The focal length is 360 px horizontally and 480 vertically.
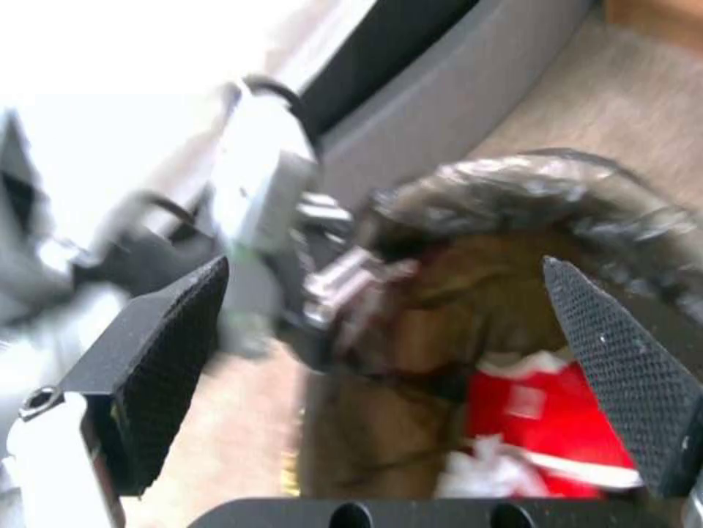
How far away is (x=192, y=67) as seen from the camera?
47.4 cm

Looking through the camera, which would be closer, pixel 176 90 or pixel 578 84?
pixel 176 90

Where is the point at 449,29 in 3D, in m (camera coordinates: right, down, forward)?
(0.170, -0.303, 0.614)

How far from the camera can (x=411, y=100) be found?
612 millimetres

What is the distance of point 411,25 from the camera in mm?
579

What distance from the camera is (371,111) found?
0.611 metres

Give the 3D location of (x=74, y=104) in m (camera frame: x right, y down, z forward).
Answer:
(-0.353, -0.151, 0.450)

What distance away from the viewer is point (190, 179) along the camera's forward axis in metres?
0.569

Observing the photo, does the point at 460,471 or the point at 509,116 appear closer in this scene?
the point at 460,471

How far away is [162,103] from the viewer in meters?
0.487

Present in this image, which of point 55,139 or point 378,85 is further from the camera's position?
point 378,85

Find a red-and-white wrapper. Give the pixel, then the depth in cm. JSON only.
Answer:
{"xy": [542, 417], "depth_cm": 42.9}

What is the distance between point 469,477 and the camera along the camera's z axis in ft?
1.441

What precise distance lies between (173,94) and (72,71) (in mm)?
114

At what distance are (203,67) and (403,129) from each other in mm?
333

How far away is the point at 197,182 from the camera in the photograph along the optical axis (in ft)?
1.894

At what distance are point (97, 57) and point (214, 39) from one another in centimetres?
14.1

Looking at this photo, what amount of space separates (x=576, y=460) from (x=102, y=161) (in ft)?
2.176
